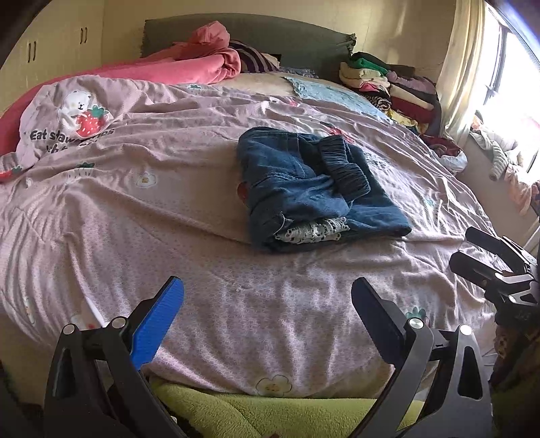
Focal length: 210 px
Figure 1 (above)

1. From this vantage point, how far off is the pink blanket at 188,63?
about 610mm
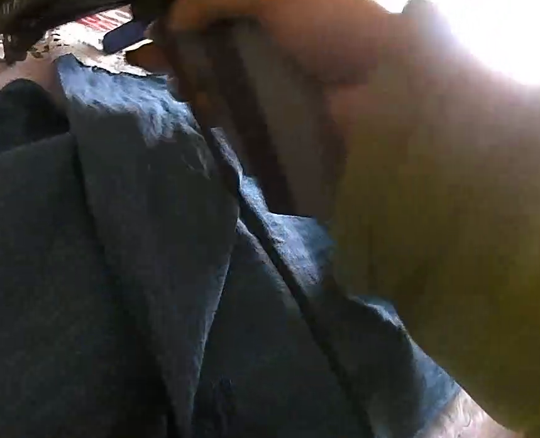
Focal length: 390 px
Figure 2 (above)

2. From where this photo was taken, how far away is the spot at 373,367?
about 160mm
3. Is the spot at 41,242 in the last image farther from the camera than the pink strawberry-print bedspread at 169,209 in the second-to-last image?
no
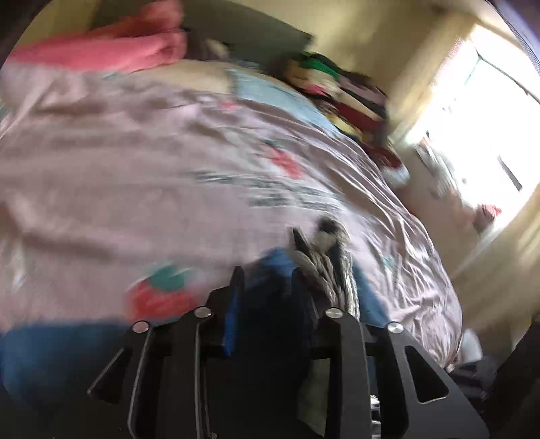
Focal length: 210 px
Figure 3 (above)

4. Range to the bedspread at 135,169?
about 186mm
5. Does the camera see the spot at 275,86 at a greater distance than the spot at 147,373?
yes
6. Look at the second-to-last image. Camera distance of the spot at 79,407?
about 88mm
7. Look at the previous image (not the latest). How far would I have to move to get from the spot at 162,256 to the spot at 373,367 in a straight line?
about 104mm
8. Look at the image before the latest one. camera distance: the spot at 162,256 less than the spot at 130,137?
yes
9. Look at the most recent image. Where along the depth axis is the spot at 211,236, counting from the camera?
about 185mm
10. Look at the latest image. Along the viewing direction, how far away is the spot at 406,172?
about 1360mm
